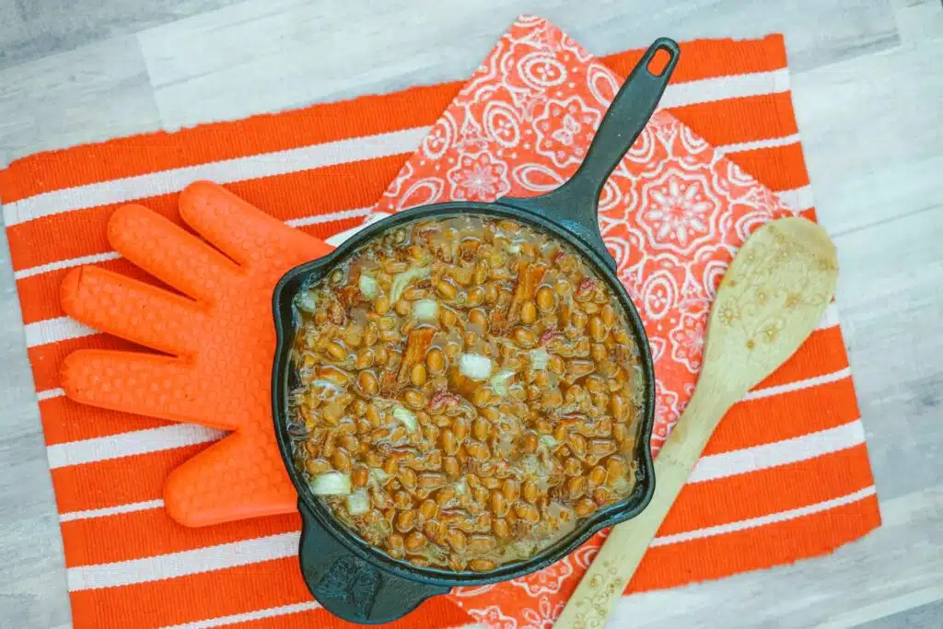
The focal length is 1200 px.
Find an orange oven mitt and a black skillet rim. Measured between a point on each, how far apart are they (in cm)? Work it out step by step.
Orange oven mitt: pixel (194, 343), depth: about 82.1 cm
Black skillet rim: pixel (377, 553), depth: about 75.8 cm
Gap across the image: about 18.4 cm
Depth gap = 82.1 - 75.8 = 6.3 cm
Total distance = sqrt(gap across the image^2 + depth gap^2) = sqrt(18.4^2 + 6.3^2) = 19.4 cm
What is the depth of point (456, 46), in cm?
87.1
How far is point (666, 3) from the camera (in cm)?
87.7
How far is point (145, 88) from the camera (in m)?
0.859
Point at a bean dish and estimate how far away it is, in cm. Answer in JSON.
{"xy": [463, 393], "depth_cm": 77.4}
